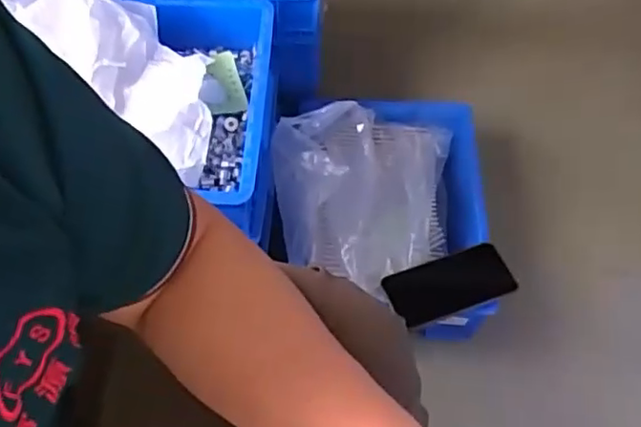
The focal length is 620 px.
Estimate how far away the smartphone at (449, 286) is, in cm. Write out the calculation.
Opposite edges: (391, 306), (507, 265)
Actual size parallel to the image plane ~ 15.7 cm
Apparent size = sqrt((507 - 391)**2 + (306 - 265)**2) = 123 px
Depth = focal length * actual size / apparent size = 620 * 15.7 / 123 = 79.1 cm
